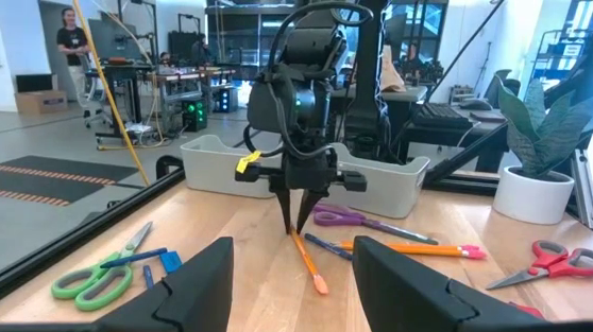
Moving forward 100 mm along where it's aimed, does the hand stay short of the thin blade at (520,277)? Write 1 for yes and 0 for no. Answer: 1
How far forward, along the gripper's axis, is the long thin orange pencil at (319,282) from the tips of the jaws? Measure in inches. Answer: 9.4
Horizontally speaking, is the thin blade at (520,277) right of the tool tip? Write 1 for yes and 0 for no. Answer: 1
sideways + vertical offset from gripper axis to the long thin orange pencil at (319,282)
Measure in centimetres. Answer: 5.2 to the right, then 17.3 down
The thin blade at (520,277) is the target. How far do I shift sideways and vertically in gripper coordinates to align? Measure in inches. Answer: 11.6 to the right, then 7.0 down
